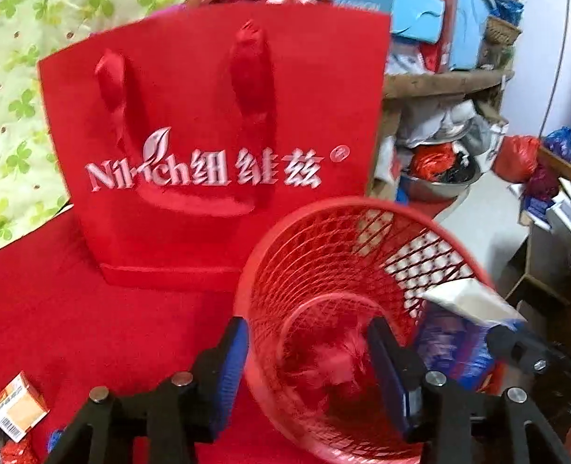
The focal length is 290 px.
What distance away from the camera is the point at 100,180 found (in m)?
0.26

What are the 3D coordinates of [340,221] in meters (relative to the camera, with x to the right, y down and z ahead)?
(0.053, -0.010, 0.279)

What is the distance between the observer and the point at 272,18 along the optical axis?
166 mm

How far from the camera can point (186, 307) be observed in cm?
35.8

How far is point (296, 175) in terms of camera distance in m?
0.26

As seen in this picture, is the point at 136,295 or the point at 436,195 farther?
the point at 436,195

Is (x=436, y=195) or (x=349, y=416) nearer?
(x=349, y=416)

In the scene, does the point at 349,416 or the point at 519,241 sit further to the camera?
the point at 519,241

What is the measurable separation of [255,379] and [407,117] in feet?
3.21

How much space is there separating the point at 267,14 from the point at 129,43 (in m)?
0.11

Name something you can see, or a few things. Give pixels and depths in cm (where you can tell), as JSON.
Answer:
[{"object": "red cloth", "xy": [72, 303], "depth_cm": 35.5}, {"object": "red paper gift bag", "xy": [213, 139], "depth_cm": 23.6}, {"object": "small orange carton", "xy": [18, 404]}]

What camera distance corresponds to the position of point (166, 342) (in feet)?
1.05

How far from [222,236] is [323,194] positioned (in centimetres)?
11.7

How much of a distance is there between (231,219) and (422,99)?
864 millimetres

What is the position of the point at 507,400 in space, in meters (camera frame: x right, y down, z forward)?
(0.063, 0.048, 0.053)

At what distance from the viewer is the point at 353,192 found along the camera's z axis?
0.27m

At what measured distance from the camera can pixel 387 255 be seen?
30.4cm

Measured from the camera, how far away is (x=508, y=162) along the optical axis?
4.562 ft
